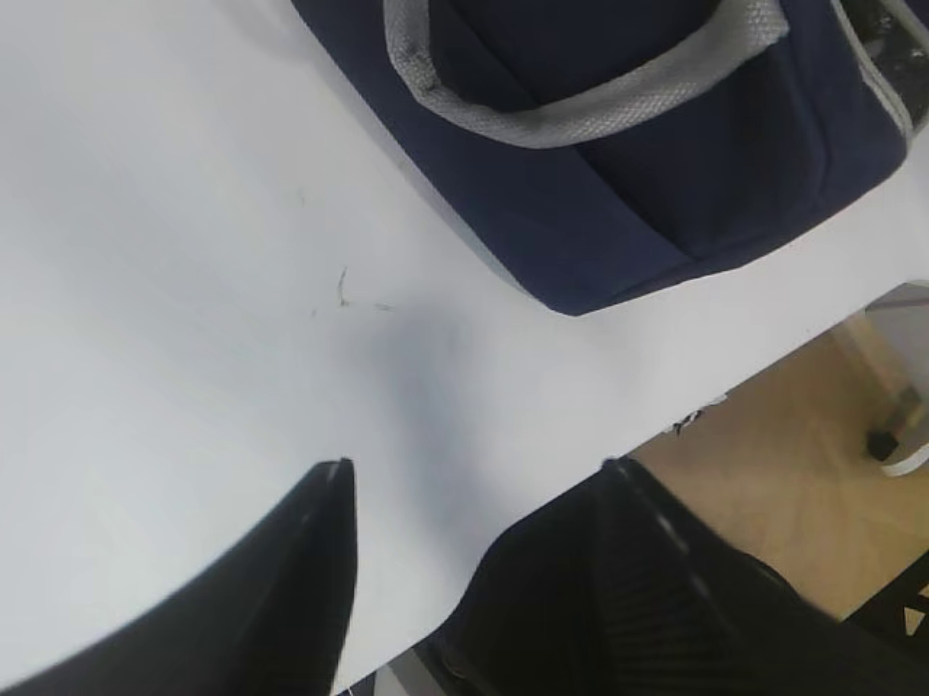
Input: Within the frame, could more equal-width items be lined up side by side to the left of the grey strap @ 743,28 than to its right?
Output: Yes
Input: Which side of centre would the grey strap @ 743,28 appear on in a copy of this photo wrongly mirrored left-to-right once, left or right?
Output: Left
